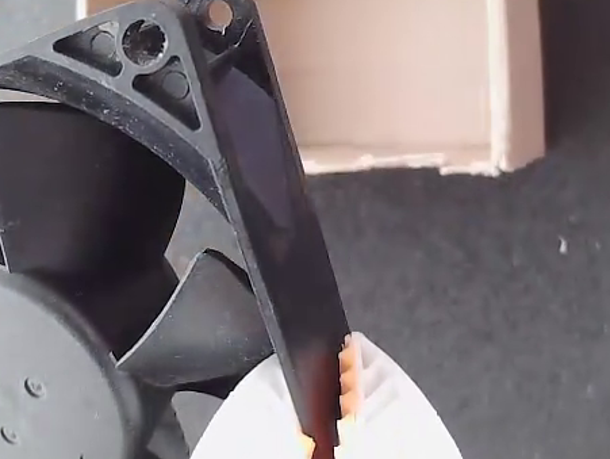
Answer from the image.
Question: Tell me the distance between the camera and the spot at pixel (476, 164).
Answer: approx. 24.4 cm

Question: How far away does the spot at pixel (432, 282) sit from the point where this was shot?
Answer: approx. 33.2 cm

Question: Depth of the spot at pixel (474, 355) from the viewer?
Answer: approx. 32.8 cm

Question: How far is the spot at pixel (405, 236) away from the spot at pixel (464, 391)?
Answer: approx. 7.8 cm

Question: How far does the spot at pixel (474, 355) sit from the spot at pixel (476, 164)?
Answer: approx. 11.7 cm

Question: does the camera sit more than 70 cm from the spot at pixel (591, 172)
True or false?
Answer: false

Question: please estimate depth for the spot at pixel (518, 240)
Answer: approx. 31.1 cm

